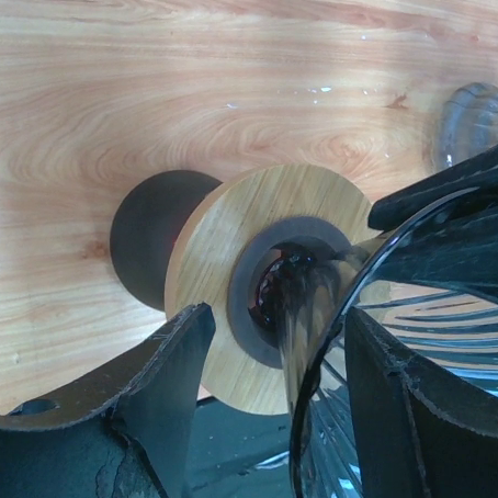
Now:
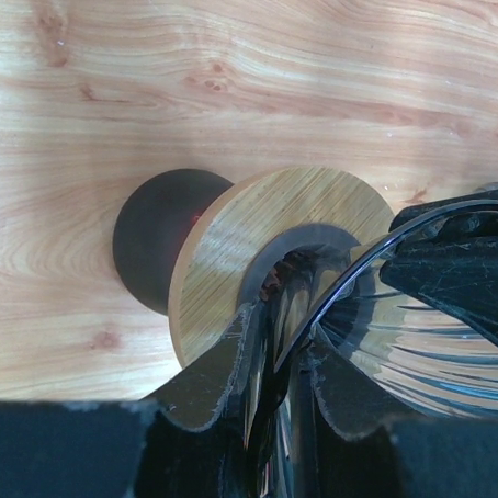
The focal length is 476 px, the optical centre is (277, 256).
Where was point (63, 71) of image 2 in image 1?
out of view
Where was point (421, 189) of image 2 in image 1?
[401, 93]
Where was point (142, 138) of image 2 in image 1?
[112, 40]
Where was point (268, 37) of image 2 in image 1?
out of view
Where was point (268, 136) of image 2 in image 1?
[240, 38]
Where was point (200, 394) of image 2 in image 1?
on the gripper
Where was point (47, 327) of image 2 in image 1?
[37, 236]
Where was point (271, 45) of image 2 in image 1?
out of view
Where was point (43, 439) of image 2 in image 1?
on the gripper
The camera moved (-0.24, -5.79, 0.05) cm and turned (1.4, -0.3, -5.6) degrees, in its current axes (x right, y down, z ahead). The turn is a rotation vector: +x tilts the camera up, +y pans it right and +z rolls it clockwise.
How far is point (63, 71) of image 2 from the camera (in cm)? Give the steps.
Match in image 1: out of view, so can't triangulate
Depth by eye ≈ 24.6 cm
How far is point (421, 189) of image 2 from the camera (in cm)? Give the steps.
Match in image 1: (401, 93)
Lens distortion: small
With the camera's turn undone = (401, 93) rotated by (-1.4, 0.3, 5.6) degrees = (417, 119)
Disparity in y = 119 - 189 = -70 px
Pixels from centre = 119 - 256 = -137 px
Depth = (focal length · move down - pixels from centre · move ahead) / disparity = (476 · (-5.79) - (-137) · 0.05) / (-70) = (-2756.04 - (-6.85)) / (-70) = -2749.19 / (-70) = 39.3 cm
